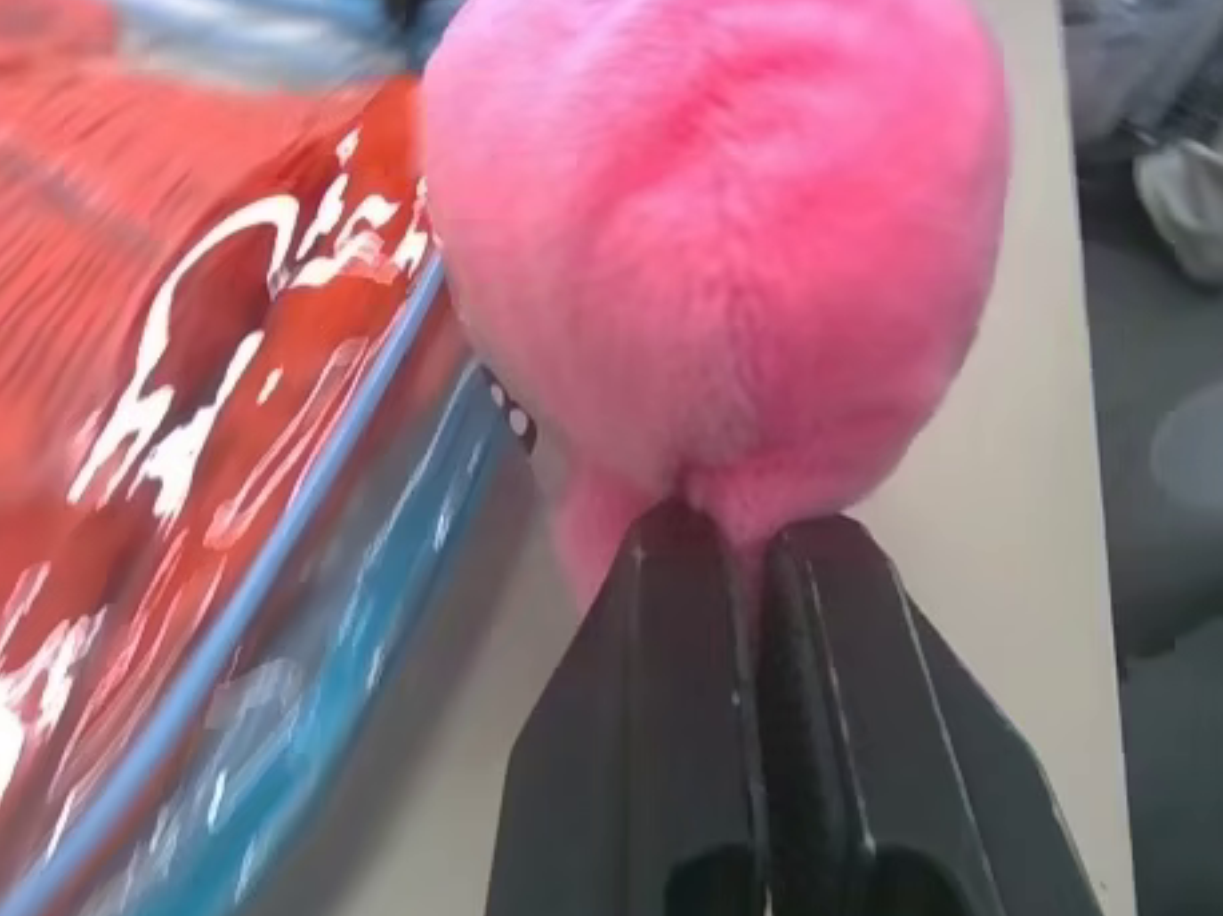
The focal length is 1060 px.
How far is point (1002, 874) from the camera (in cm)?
5.8
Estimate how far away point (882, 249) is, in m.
0.075
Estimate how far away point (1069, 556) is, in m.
0.204
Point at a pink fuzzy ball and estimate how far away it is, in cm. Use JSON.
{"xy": [719, 105], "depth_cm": 7.5}
